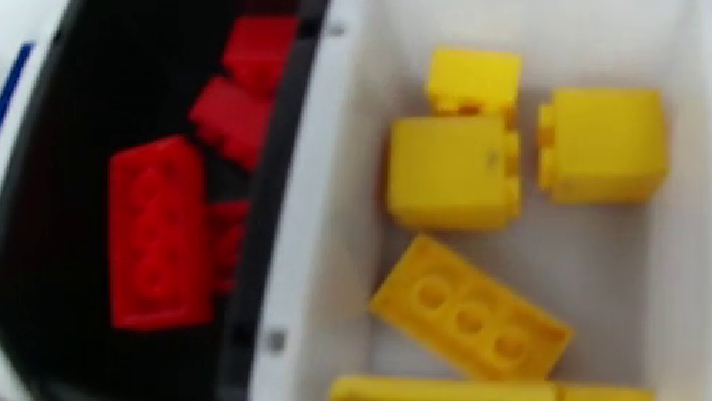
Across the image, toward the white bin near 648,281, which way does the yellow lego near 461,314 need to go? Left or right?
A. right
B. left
A

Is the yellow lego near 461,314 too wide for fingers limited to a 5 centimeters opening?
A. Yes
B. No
B

